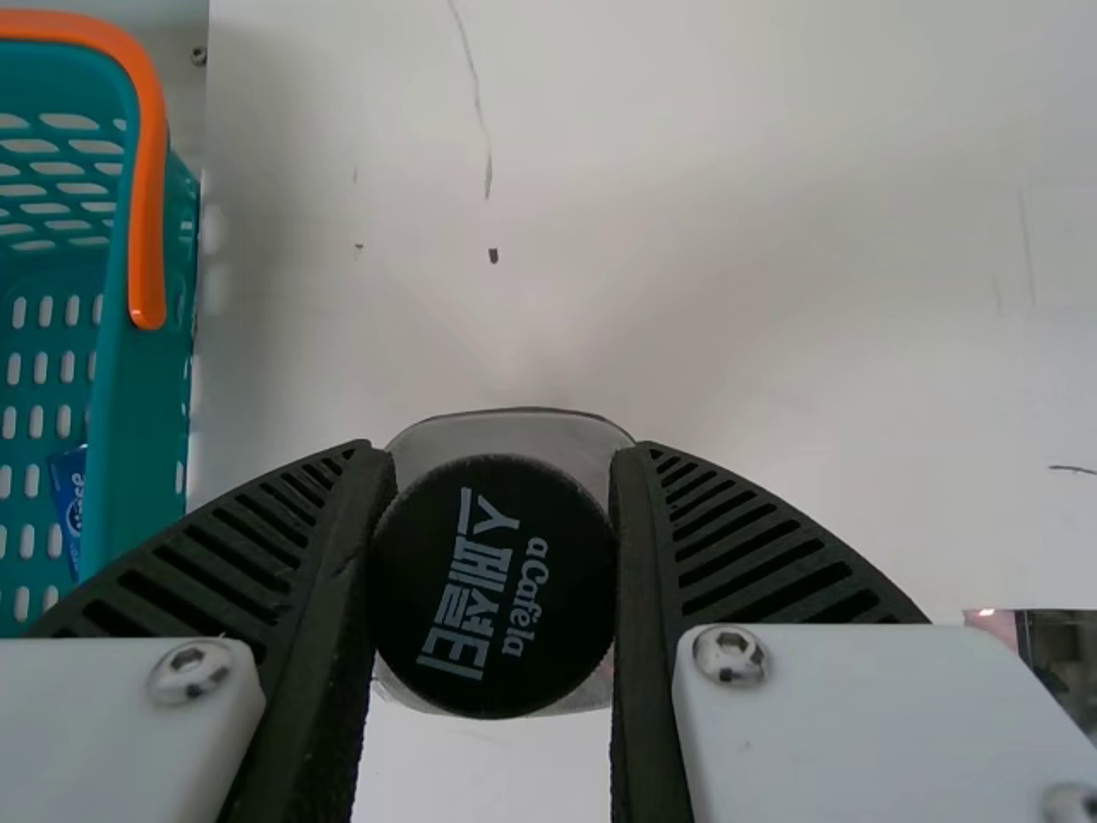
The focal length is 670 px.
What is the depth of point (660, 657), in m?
0.076
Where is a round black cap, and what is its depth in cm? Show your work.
Position in the image: (492, 556)
Endpoints: (491, 455), (491, 717)
Size in the image = 717 - 455 = 262 px
Physical size ≈ 3.9 cm
Distance from the camera = focal length × physical size / size in the image = 670 × 3.9 / 262 = 10.0 cm
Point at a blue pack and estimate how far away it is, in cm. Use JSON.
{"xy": [65, 467], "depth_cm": 39.9}
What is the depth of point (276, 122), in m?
0.299
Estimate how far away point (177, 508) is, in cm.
26.6
